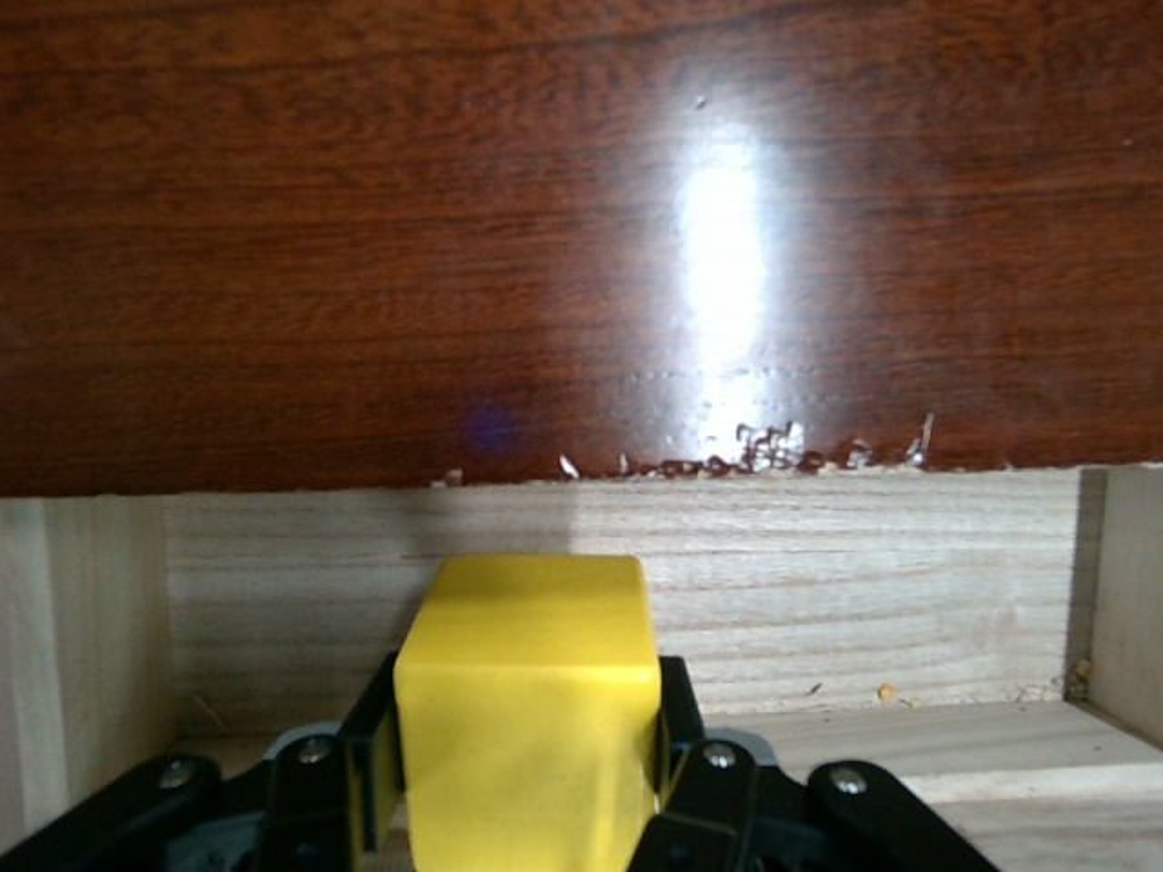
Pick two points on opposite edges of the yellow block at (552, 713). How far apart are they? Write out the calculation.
Actual size ≈ 4.9 cm
Endpoints: (400, 713), (656, 713)
Apparent size = 656 - 400 = 256 px
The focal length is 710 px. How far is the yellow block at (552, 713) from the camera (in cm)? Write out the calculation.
Distance from the camera = focal length × actual size / apparent size = 710 × 4.9 / 256 = 13.6 cm
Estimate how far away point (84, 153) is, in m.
0.12
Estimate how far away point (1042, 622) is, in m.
0.24
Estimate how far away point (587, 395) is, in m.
0.13
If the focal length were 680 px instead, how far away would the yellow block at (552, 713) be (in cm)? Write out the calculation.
Distance from the camera = focal length × actual size / apparent size = 680 × 4.9 / 256 = 13.0 cm
